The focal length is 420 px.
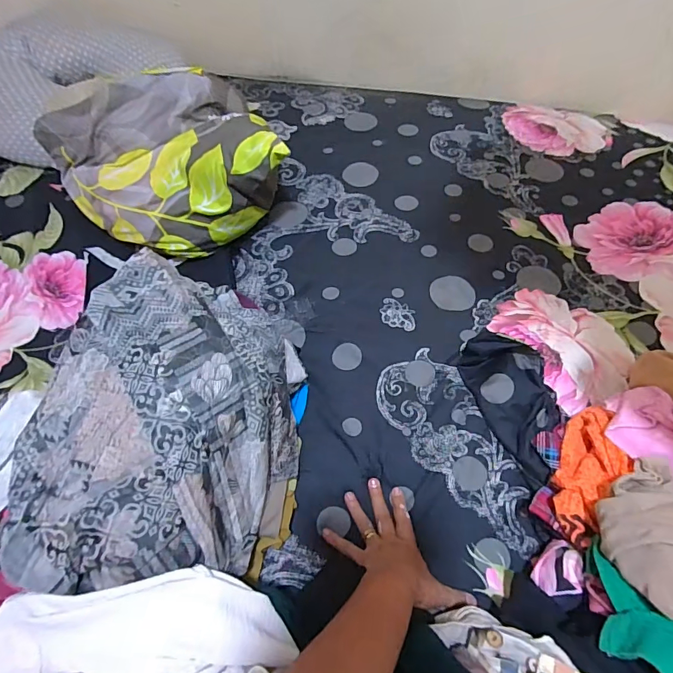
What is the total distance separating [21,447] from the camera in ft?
1.232

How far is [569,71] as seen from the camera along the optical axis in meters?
0.998

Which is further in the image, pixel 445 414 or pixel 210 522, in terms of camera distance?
pixel 445 414

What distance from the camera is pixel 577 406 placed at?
24.05 inches

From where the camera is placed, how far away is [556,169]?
35.06 inches

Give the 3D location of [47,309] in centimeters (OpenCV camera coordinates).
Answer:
(-49.5, -4.6, 71.8)

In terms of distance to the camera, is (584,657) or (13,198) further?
(13,198)

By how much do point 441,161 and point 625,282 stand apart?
0.432 metres

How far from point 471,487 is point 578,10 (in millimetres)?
1041

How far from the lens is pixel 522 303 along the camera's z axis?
70.5 cm

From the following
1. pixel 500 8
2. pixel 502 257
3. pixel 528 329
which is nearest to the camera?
pixel 528 329

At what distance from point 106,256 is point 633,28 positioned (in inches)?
47.37

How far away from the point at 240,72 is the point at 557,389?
1.088 metres

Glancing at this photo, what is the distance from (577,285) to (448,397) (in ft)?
1.078

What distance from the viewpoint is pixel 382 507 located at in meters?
0.572

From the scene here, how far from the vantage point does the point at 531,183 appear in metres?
0.866

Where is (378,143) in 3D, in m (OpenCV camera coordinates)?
(0.093, -0.432, 0.940)

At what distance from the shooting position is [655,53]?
0.933 m

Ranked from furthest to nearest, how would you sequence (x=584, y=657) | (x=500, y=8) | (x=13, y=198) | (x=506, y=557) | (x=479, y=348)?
(x=500, y=8) → (x=13, y=198) → (x=479, y=348) → (x=506, y=557) → (x=584, y=657)

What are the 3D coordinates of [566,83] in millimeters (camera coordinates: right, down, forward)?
(556, -614, 1017)

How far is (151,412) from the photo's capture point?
0.394m

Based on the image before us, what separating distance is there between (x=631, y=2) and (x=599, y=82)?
0.496 ft

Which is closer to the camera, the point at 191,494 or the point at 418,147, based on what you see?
the point at 191,494
